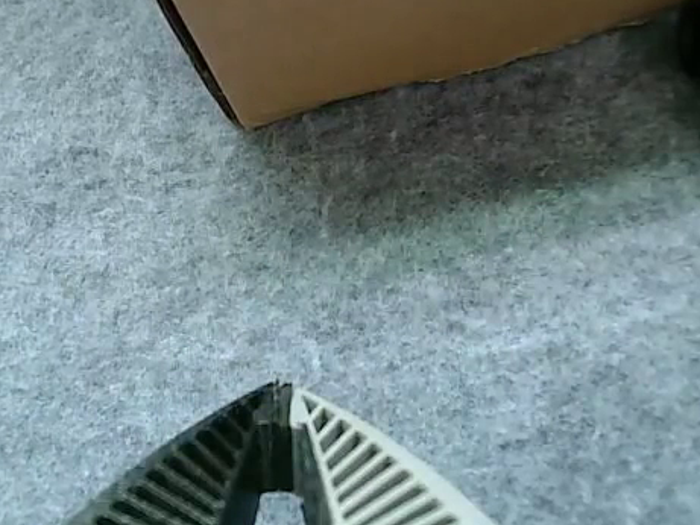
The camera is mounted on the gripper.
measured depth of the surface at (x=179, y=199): 15.9 centimetres.
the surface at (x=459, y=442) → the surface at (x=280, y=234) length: 5.9 centimetres.
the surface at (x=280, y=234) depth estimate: 15.4 centimetres.
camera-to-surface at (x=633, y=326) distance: 14.0 centimetres.
